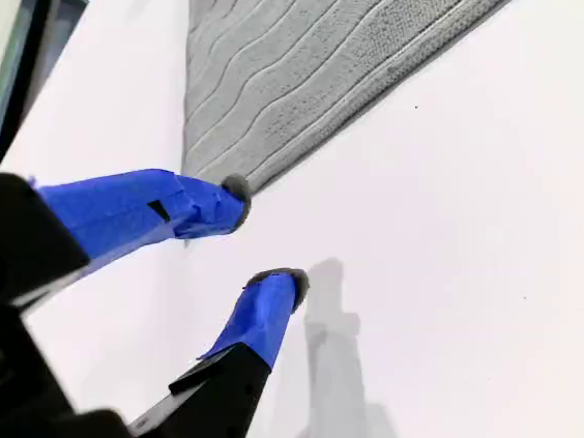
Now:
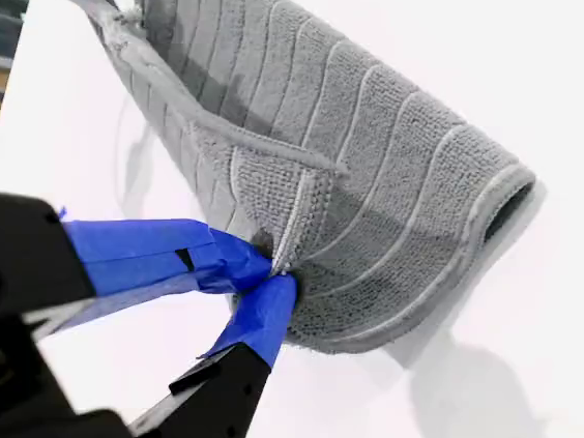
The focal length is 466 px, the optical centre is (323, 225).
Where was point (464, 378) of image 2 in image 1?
[306, 335]
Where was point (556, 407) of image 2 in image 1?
[372, 384]
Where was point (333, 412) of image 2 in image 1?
[193, 347]
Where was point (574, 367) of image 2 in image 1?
[402, 344]
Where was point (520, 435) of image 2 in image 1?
[331, 407]
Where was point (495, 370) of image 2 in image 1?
[334, 332]
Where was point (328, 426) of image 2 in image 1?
[184, 359]
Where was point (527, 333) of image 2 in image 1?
[374, 300]
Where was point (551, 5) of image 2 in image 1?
out of view
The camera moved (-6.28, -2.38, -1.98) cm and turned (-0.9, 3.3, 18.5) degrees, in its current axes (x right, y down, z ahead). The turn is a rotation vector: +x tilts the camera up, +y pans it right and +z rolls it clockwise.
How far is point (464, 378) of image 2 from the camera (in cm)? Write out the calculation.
Match in image 1: (306, 335)
Lens distortion: small
Corrected for the turn = (306, 335) rotated by (0.9, -3.3, -18.5) degrees = (314, 332)
Shift in x = 314 − 464 = -150 px
Pixels from centre = 314 − 323 = -9 px
Depth = (focal length × move right − pixels from centre × move ahead) ÷ shift = (466 × (-6.28) − (-9) × (-1.98)) ÷ (-150) = (-2926.48 − 17.82) ÷ (-150) = -2944.3 ÷ (-150) = 19.6 cm
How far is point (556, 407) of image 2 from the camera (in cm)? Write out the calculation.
Match in image 1: (372, 384)
Lens distortion: small
Corrected for the turn = (372, 384) rotated by (0.9, -3.3, -18.5) degrees = (391, 356)
Shift in x = 391 − 556 = -165 px
Pixels from centre = 391 − 323 = 68 px
Depth = (focal length × move right − pixels from centre × move ahead) ÷ shift = (466 × (-6.28) − 68 × (-1.98)) ÷ (-165) = (-2926.48 − (-134.64)) ÷ (-165) = -2791.84 ÷ (-165) = 16.9 cm
